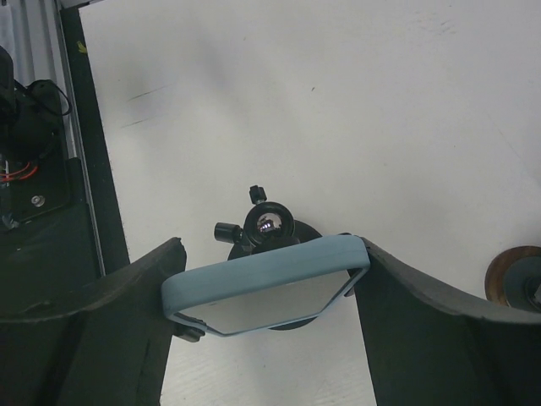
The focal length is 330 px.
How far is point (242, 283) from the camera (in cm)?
10.2
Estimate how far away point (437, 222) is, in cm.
34.6
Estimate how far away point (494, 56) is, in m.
0.416
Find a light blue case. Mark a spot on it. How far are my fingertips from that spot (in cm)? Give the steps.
Where the fingertips would meet: at (268, 246), depth ~ 14.9 cm
Light blue case: at (282, 287), depth ~ 10.7 cm
Forward = object depth - fingertip depth = 10.7 - 14.9 = -4.2 cm
Right of the fingertips ~ 0.5 cm
Down from the fingertips ~ 0.8 cm
Distance = sqrt(forward**2 + right**2 + down**2) = sqrt((-4.2)**2 + 0.5**2 + 0.8**2) = 4.3 cm
